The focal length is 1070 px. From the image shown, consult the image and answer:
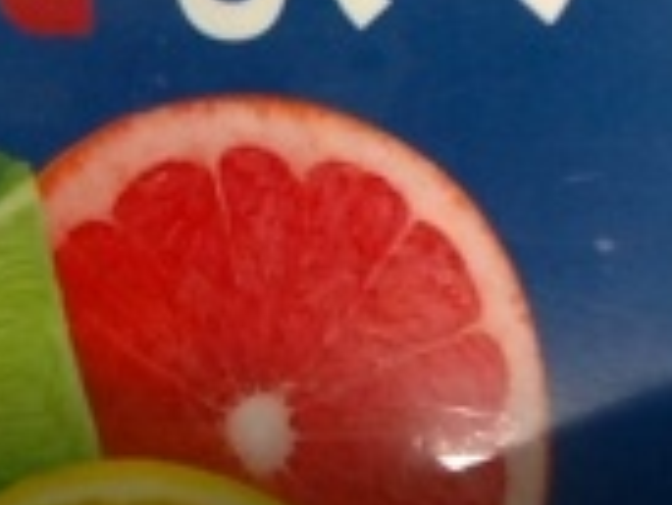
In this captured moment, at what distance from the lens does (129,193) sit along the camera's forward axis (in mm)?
69

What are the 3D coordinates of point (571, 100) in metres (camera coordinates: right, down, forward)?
(0.015, -0.010, 0.074)

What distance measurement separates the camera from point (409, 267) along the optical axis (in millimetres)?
72

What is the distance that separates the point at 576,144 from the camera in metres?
0.074

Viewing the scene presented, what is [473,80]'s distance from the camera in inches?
2.88

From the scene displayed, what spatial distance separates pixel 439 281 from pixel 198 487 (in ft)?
0.068

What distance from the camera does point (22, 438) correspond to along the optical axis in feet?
0.222

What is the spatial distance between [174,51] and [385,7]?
1.5 centimetres

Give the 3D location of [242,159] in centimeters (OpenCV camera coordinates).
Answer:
(-0.6, -0.6, 7.1)

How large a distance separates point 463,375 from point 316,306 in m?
0.011

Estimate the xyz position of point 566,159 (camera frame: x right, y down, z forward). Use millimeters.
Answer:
(15, -6, 74)

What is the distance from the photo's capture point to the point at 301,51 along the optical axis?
0.072m

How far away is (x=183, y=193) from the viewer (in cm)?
7.0

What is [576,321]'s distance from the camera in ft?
0.243

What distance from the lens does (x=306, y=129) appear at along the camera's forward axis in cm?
7.2

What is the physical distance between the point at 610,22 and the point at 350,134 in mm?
19
